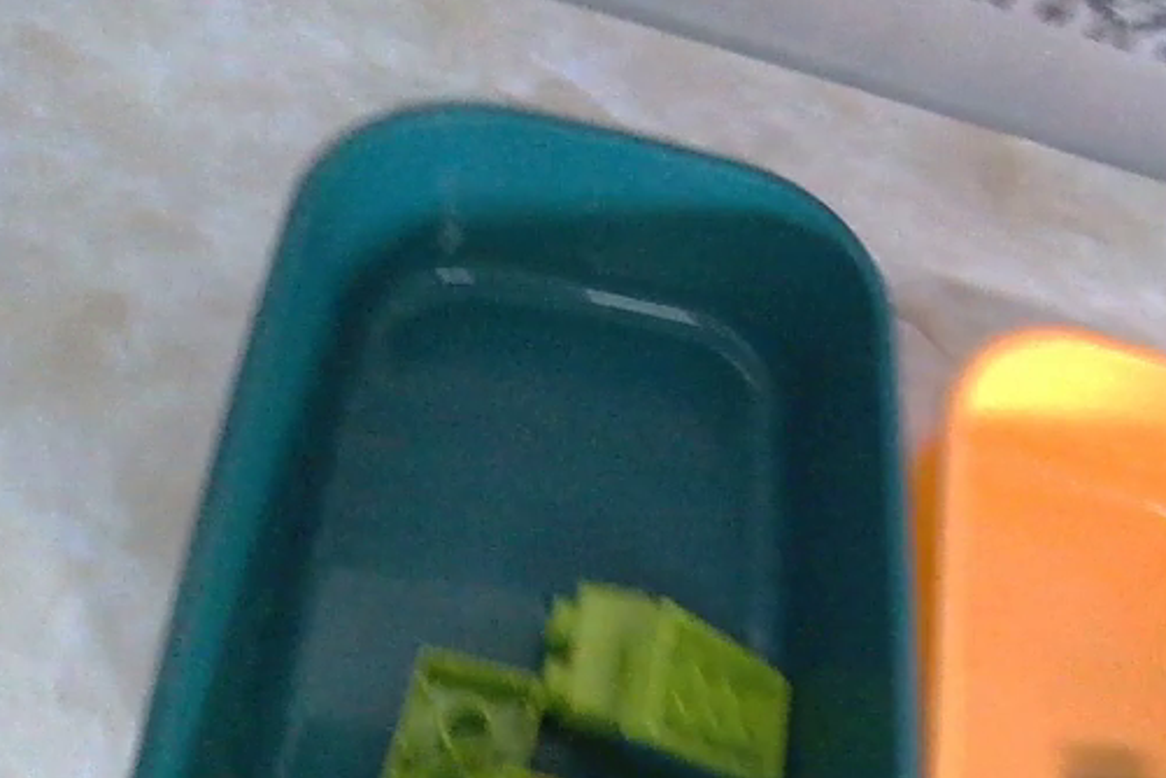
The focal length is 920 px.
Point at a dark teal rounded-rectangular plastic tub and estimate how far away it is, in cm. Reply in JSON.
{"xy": [557, 355], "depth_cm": 30.0}
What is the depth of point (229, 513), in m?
0.197
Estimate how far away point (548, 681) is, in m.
0.237
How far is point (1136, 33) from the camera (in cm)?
38.6
